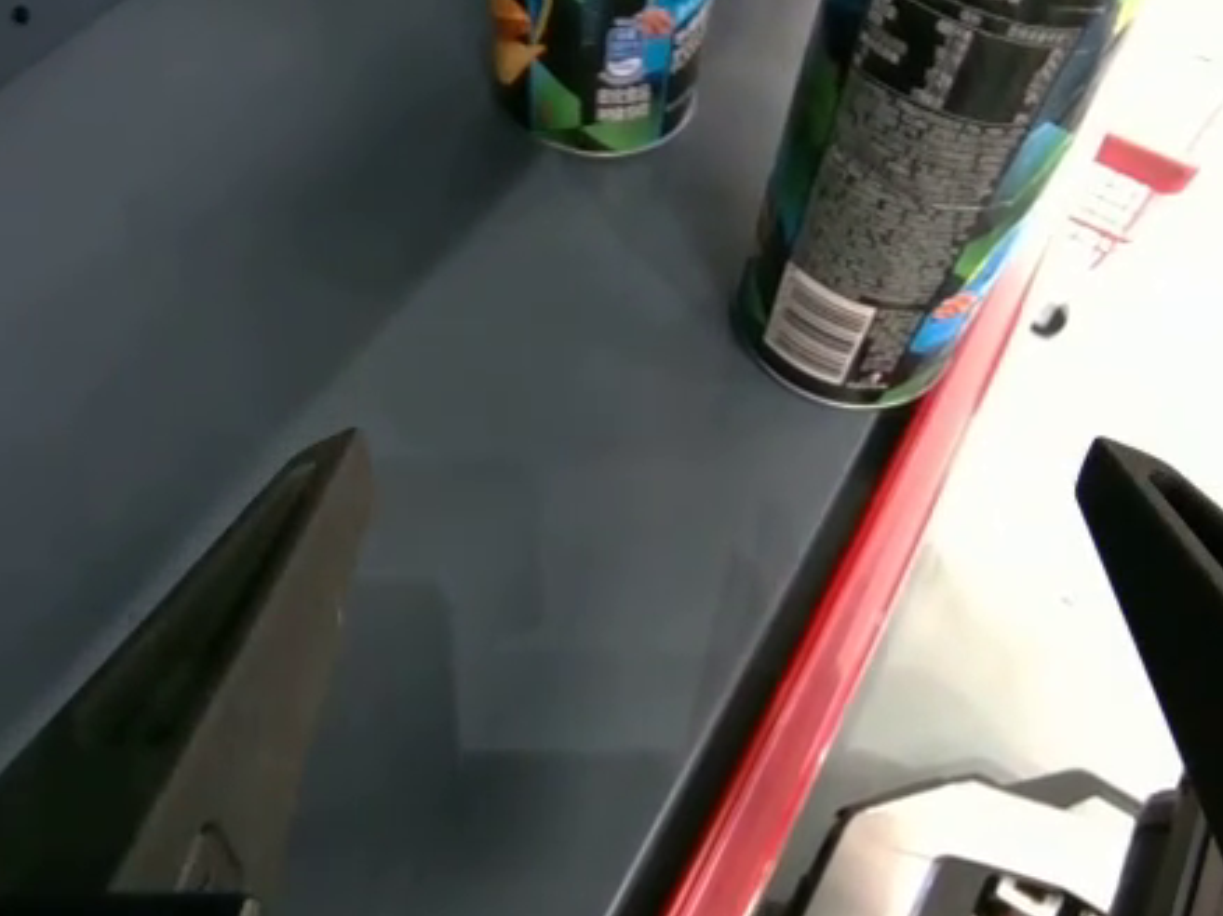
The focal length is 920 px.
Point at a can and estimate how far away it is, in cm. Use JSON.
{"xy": [598, 46], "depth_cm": 25.3}
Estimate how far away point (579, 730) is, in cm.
20.2
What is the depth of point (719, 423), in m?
0.241
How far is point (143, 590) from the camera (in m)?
0.209
